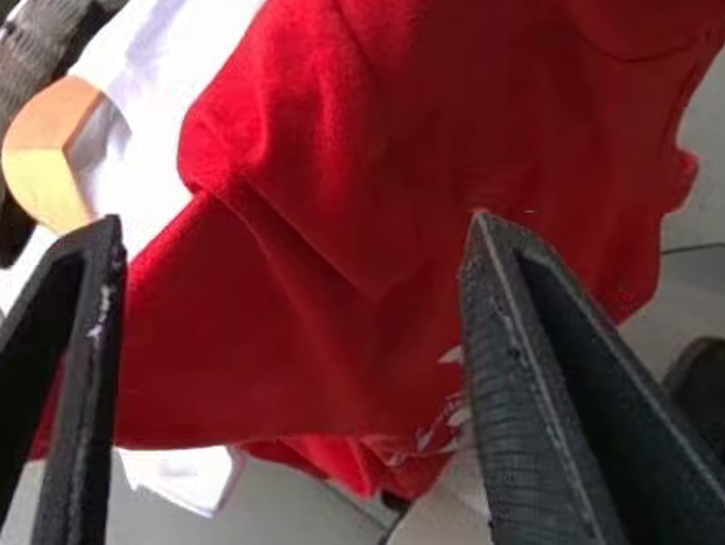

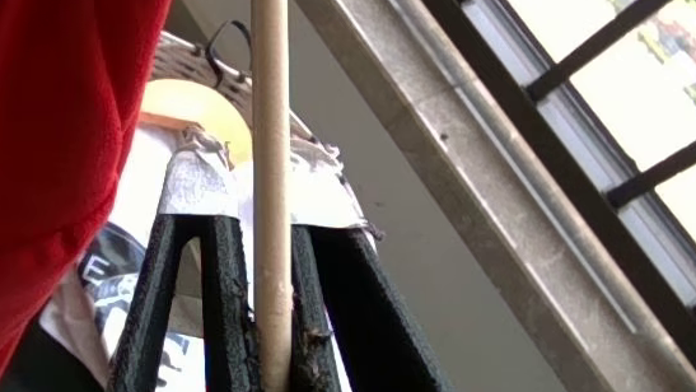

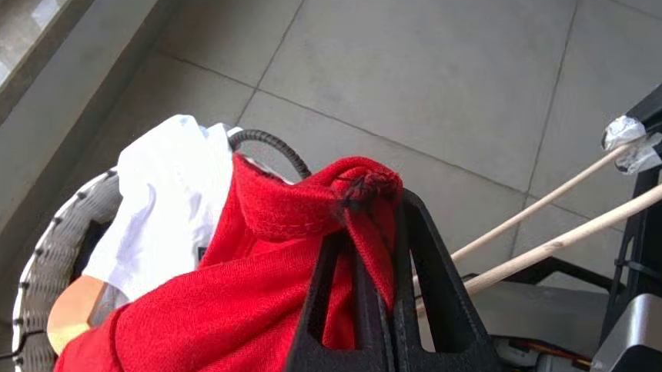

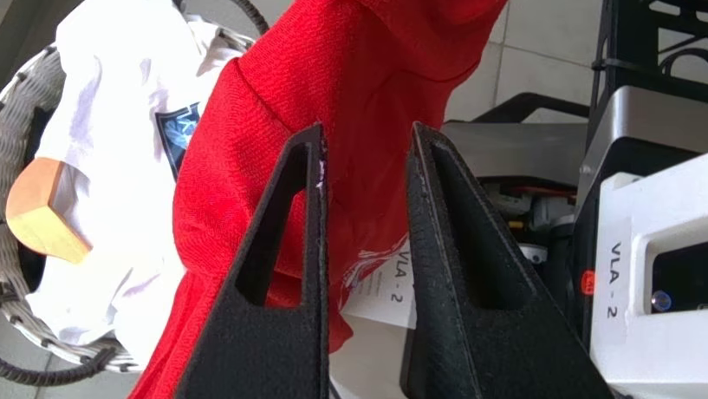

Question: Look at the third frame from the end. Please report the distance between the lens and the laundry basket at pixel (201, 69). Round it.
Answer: approximately 26 inches

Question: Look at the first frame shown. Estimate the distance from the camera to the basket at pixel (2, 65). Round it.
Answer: approximately 28 inches

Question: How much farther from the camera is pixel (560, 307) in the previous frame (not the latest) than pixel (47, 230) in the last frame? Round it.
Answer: 5 inches

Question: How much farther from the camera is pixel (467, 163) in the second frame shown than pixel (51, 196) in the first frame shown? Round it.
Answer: 7 inches

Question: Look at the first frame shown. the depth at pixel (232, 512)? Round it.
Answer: approximately 37 inches

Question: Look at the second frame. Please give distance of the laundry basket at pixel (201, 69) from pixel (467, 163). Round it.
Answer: approximately 12 inches

